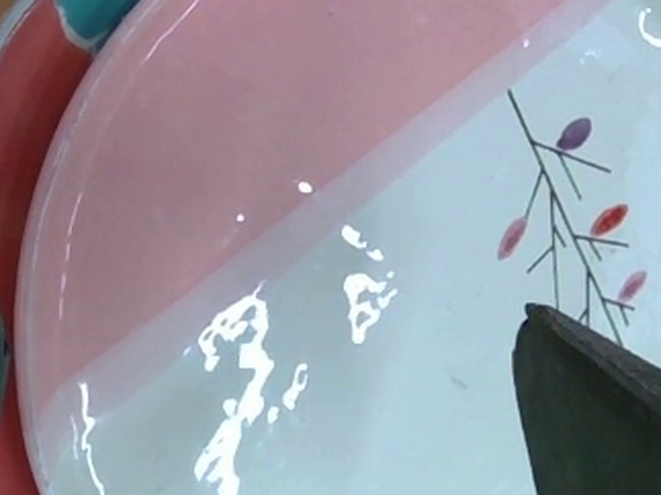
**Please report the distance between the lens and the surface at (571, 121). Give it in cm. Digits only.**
23.7

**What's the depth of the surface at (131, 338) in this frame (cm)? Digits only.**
18.5

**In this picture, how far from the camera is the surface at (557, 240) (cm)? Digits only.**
24.0

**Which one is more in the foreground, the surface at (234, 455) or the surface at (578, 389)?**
surface at (578, 389)

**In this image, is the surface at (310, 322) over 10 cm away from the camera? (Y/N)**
Y

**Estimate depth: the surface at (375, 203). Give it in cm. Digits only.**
21.2

